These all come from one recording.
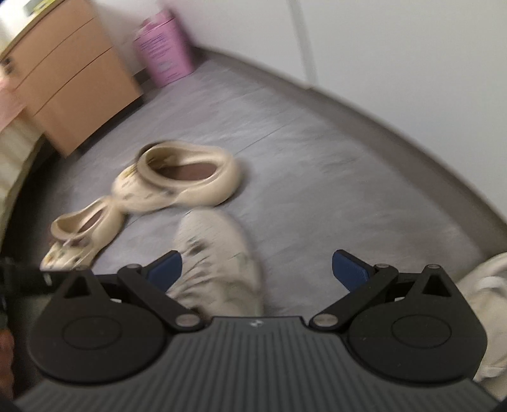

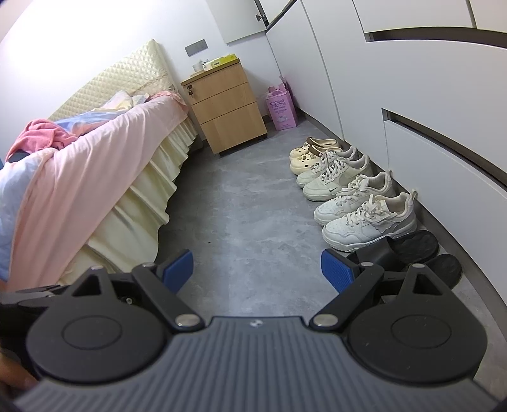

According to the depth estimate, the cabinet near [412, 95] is 38.9 cm from the camera.
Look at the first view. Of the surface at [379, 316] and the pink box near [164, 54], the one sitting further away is the pink box near [164, 54].
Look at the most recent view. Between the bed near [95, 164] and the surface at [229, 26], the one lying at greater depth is the surface at [229, 26].
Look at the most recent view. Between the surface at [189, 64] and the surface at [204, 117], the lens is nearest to the surface at [204, 117].
